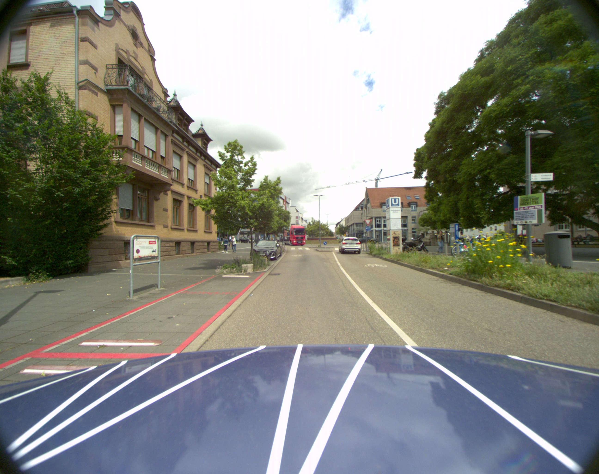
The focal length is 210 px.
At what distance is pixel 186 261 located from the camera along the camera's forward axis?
1446 cm

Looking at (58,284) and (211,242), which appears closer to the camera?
(58,284)

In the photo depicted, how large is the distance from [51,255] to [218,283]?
5.85 metres

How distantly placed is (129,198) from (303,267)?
32.9 feet

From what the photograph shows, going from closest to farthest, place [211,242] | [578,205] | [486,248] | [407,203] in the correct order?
[486,248] < [578,205] < [211,242] < [407,203]

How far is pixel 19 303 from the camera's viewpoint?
17.5 feet

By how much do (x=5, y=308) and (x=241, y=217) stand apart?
750cm

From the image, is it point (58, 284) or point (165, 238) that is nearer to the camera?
point (58, 284)

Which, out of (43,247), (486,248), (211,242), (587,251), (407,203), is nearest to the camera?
(486,248)

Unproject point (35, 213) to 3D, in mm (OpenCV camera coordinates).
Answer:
(-8268, -815, 6570)

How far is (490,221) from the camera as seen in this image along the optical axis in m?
13.7

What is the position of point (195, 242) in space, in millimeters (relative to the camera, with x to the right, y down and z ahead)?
(-8695, 231, 17421)

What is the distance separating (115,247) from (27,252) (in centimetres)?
321

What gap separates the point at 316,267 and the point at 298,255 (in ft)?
26.2

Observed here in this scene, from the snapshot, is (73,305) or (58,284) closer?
(73,305)

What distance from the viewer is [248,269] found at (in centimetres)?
972

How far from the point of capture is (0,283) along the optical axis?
6788mm

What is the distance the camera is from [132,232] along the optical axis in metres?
11.2

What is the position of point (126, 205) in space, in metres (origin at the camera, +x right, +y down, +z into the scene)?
(-9.14, -1.77, 11.07)

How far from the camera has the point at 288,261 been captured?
605 inches

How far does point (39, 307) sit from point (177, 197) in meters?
11.5

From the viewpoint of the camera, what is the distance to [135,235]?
11.3m

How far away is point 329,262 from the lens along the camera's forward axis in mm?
13696
